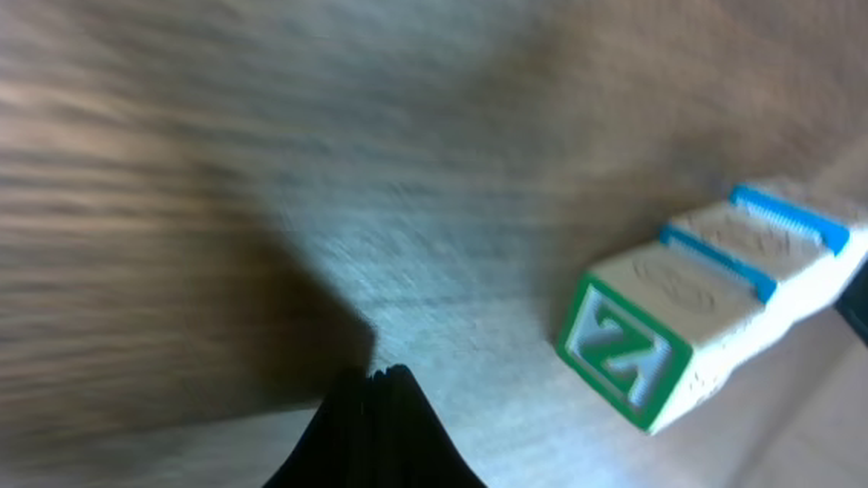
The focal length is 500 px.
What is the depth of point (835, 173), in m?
0.195
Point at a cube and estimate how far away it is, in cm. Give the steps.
Pixel: (669, 325)
Opposite edges: (594, 267), (723, 382)
Apparent size = √((723 - 594)² + (382 - 267)²) = 173 px
Physical size ≈ 3.9 cm
Distance = focal length × physical size / apparent size = 500 × 3.9 / 173 = 11.3 cm
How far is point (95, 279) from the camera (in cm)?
6.2
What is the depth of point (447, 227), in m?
0.091
